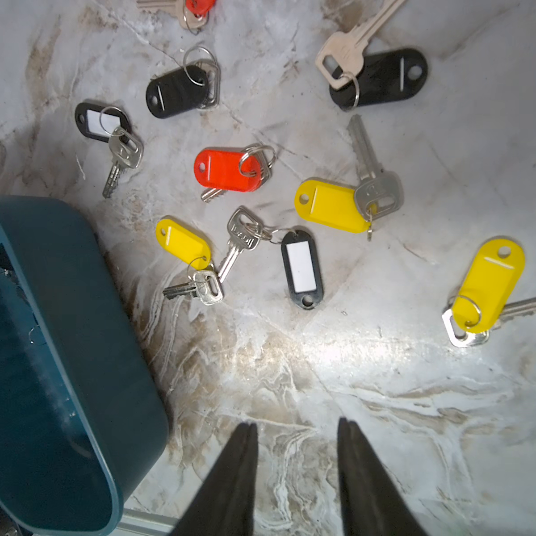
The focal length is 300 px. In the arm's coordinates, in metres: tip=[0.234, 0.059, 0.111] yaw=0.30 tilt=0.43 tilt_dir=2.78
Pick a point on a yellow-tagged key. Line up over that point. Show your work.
Yellow-tagged key: pixel (496, 269)
Where the gripper would land: (355, 320)
Offset right in the image: about 0.072 m
Offset up in the image: about 0.037 m
Image right, in the arm's axes = (cos(yaw), sin(yaw)) = (cos(0.30), sin(0.30)) = (0.955, 0.296)
Image up, in the arm's axes = (-sin(yaw), cos(yaw)) = (-0.296, 0.955)
Move = offset right * image right + offset up * image up = 0.072 * (0.955, 0.296) + 0.037 * (-0.296, 0.955) = (0.058, 0.057) m
Target = tip + move = (0.234, 0.059) + (0.058, 0.057) = (0.292, 0.116) m
Distance to move = sqrt(0.058^2 + 0.057^2) = 0.081 m
Lined up to begin with (within 0.02 m)? 0.081 >= 0.02, so no
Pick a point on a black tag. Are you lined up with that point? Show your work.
Black tag: pixel (175, 95)
Where the gripper would land: (355, 320)
Offset right in the image: about -0.116 m
Offset up in the image: about 0.129 m
Image right, in the arm's axes = (cos(yaw), sin(yaw)) = (cos(0.30), sin(0.30)) = (0.955, 0.296)
Image up, in the arm's axes = (-sin(yaw), cos(yaw)) = (-0.296, 0.955)
Move = offset right * image right + offset up * image up = -0.116 * (0.955, 0.296) + 0.129 * (-0.296, 0.955) = (-0.149, 0.089) m
Target = tip + move = (0.234, 0.059) + (-0.149, 0.089) = (0.085, 0.148) m
Distance to move = sqrt((-0.149)^2 + 0.089^2) = 0.174 m
Lined up (within 0.02 m)? 0.174 >= 0.02, so no
